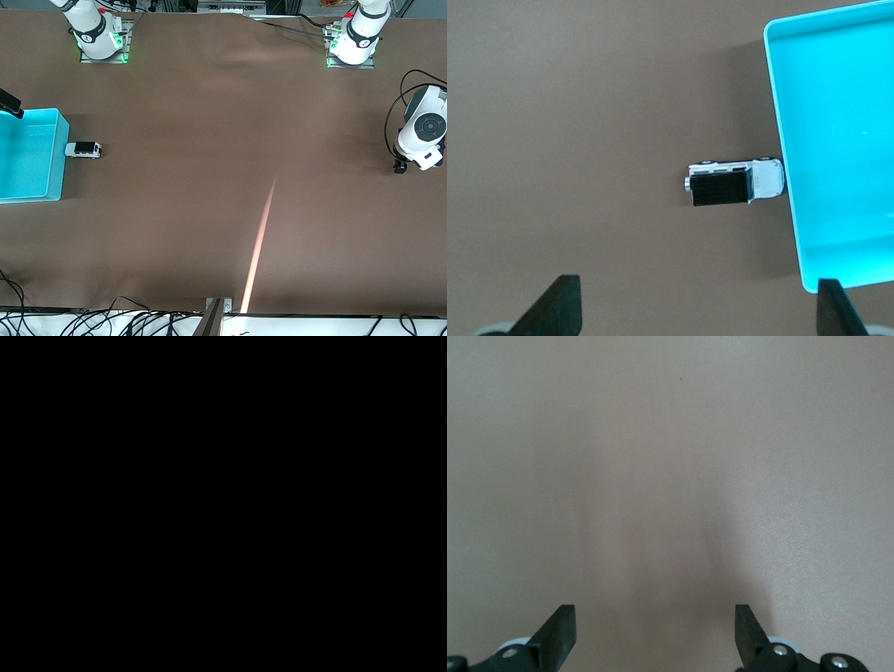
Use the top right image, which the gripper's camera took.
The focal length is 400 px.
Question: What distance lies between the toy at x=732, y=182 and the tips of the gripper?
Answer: About 346 mm

